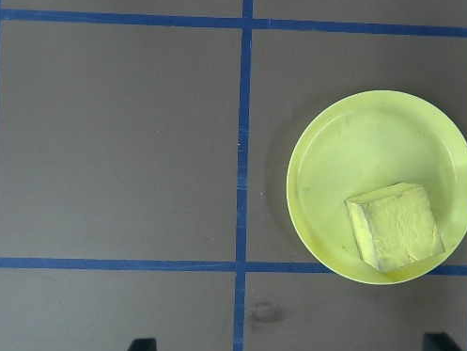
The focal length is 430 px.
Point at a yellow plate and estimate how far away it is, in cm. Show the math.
Position in the image: (374, 140)
Endpoints: (381, 90), (381, 283)
Span in pixels = 283 - 90 = 193 px
True span ≈ 18.4 cm
Depth = focal length × true span / span in pixels = 430 × 18.4 / 193 = 41.0 cm
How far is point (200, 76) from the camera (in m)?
0.422
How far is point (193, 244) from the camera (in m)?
0.424
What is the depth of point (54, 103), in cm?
41.6
